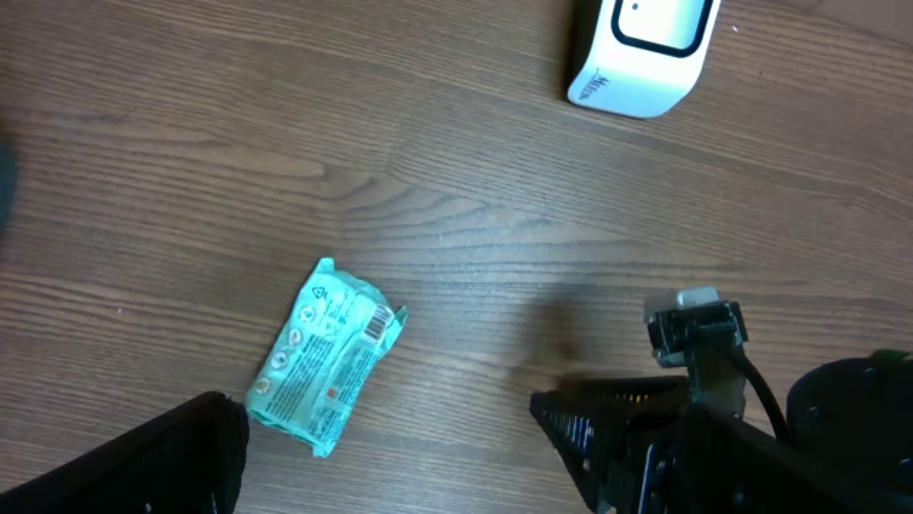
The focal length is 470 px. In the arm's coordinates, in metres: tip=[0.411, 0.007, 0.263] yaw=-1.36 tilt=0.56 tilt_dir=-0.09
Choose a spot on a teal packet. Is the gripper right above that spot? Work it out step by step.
Teal packet: pixel (344, 326)
Spot straight below the gripper: (393, 328)
Offset right in the image ≈ -0.035 m
Offset up in the image ≈ 0.001 m
Image right, in the arm's axes = (cos(yaw), sin(yaw)) = (cos(-1.36), sin(-1.36)) = (0.209, -0.978)
Image up, in the arm's axes = (-sin(yaw), cos(yaw)) = (0.978, 0.209)
Move = offset right · image right + offset up · image up = -0.035 · (0.209, -0.978) + 0.001 · (0.978, 0.209) = (-0.006, 0.034) m
New position = tip + move = (0.411, 0.007) + (-0.006, 0.034) = (0.405, 0.041) m
Length of the move = √((-0.006)² + 0.034²) = 0.035 m
Lined up (within 0.02 m)? 0.035 ≥ 0.02, so no
